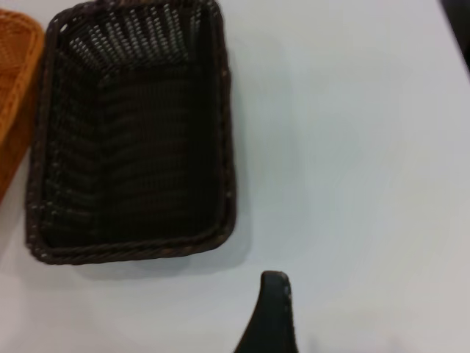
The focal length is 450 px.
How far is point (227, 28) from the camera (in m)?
0.569
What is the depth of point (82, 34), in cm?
54.8
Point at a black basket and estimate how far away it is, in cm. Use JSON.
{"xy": [132, 132], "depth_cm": 54.1}
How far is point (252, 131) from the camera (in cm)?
50.7
